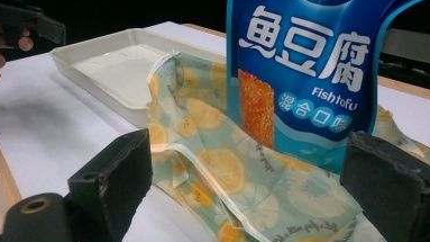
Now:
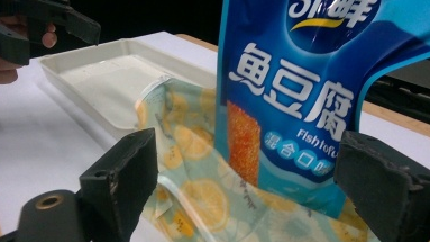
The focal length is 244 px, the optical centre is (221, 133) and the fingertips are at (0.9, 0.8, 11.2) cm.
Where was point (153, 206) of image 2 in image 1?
[169, 178]
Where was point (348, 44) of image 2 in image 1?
out of view
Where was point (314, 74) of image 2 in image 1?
[327, 29]
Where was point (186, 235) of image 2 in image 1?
[204, 205]
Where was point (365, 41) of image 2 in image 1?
out of view
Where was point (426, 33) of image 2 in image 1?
out of view
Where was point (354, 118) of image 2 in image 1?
[371, 64]
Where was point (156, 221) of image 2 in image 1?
[174, 191]
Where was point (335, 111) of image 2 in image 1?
[351, 62]
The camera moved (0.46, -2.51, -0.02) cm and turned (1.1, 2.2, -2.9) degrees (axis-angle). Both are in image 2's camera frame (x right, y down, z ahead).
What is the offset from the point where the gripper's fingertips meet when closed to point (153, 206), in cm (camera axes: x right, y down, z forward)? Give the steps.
Match in image 1: (169, 178)
Lens distortion: small
With the camera's turn undone = (169, 178) rotated by (-1.1, -2.2, 2.9) degrees = (157, 180)
Shift in y = 180 - 206 = -26 px
Pixels from centre = 180 - 133 = 47 px
Depth = (focal length × move down - pixels from centre × move ahead) / shift = (244 × (-2.51) - 47 × (-0.02)) / (-26) = (-612.44 - (-0.94)) / (-26) = -611.5 / (-26) = 23.5 cm
Right of the camera = (x - centre x) × depth / focal length = (153 - 221) × 23.5 / 244 = -6.5 cm
Down from the camera = (y - centre y) × depth / focal length = (206 - 133) × 23.5 / 244 = 7.0 cm
Offset = (right, down, depth) - fingertips = (-6.5, 7.0, 23.5) - (0.9, 0.8, 11.2) = (-7.4, 6.2, 12.3) cm
Is that point where the fingertips would close? no
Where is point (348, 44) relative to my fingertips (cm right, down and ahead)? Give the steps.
Match in image 1: out of view, so can't triangulate
Depth ≈ 16.1 cm
Right of the camera = (x - centre x) × depth / focal length = (348 - 221) × 16.1 / 244 = 8.4 cm
Down from the camera = (y - centre y) × depth / focal length = (44 - 133) × 16.1 / 244 = -5.9 cm
Offset = (right, down, depth) - fingertips = (8.4, -5.9, 16.1) - (0.9, 0.8, 11.2) = (7.5, -6.7, 4.9) cm
Is that point where the fingertips would close? no
